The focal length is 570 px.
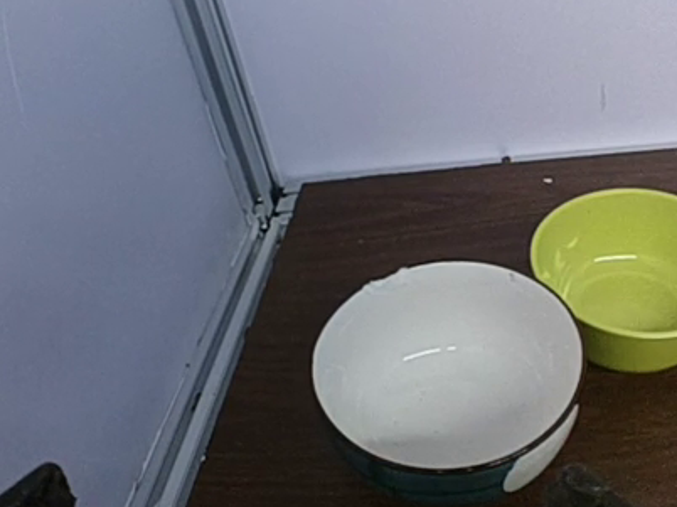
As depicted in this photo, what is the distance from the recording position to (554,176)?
0.418 m

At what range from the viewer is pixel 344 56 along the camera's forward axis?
1.461 ft

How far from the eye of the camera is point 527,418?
0.216m

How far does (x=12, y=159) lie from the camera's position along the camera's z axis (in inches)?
9.56

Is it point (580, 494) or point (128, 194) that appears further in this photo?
point (128, 194)

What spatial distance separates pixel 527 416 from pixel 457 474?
51 millimetres

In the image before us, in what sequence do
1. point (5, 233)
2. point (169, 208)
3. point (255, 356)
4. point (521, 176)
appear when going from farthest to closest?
point (521, 176), point (169, 208), point (255, 356), point (5, 233)

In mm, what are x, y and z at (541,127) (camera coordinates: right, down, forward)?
(175, -106, 456)

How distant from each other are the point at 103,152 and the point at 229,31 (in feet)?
0.598

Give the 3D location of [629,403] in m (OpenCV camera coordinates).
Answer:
(0.144, 0.076, 0.250)

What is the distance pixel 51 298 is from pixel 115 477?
0.114 m

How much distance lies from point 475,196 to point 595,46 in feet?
0.527

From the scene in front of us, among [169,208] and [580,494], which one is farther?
[169,208]

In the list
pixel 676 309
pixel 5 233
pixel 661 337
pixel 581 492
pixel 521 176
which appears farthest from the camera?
pixel 521 176

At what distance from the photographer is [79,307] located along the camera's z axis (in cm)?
28.9

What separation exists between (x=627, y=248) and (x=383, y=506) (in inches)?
7.73

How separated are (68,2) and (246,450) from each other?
0.891 feet

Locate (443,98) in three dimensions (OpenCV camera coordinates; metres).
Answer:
(0.089, -0.128, 0.456)

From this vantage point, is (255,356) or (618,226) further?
(255,356)

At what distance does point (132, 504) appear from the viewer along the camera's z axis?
0.303 metres

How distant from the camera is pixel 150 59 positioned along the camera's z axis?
1.222 ft

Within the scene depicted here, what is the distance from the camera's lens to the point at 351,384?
0.821 feet

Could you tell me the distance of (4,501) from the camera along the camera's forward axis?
0.074 m
